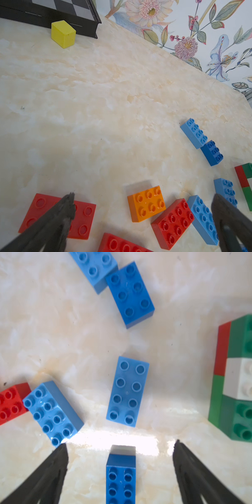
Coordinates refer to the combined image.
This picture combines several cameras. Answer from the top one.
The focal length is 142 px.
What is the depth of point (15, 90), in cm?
19.5
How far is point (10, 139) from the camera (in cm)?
16.8
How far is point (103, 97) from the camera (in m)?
0.266
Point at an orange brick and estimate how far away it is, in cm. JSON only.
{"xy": [147, 203], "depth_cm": 19.3}
